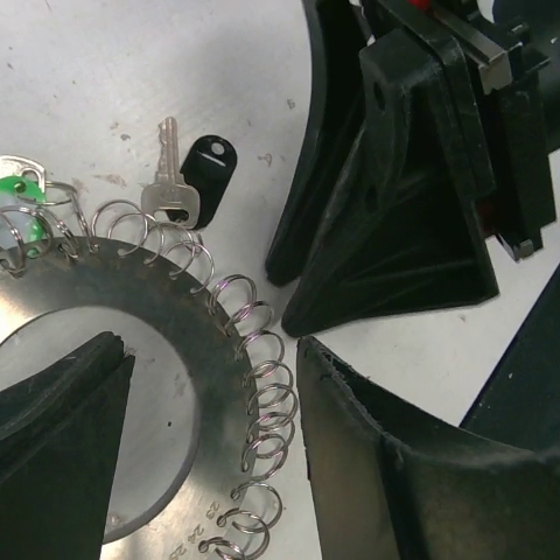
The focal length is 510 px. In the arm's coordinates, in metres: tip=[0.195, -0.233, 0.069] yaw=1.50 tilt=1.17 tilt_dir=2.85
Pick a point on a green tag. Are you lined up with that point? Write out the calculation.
Green tag: pixel (13, 187)
Where the gripper would land, going straight down: (143, 359)
Gap right in the picture: about -0.054 m
Gap up in the picture: about 0.061 m
Picture right, in the arm's axes = (cos(yaw), sin(yaw)) = (cos(1.50), sin(1.50)) = (0.071, 0.997)
Picture up, in the arm's axes = (-sin(yaw), cos(yaw)) = (-0.997, 0.071)
Move = gap right * picture right + gap up * picture up = -0.054 * (0.071, 0.997) + 0.061 * (-0.997, 0.071) = (-0.065, -0.050) m
New position = tip + move = (0.195, -0.233) + (-0.065, -0.050) = (0.130, -0.283) m
Distance to move = sqrt((-0.065)^2 + (-0.050)^2) = 0.082 m
Lined up (within 0.02 m)? 0.082 >= 0.02, so no
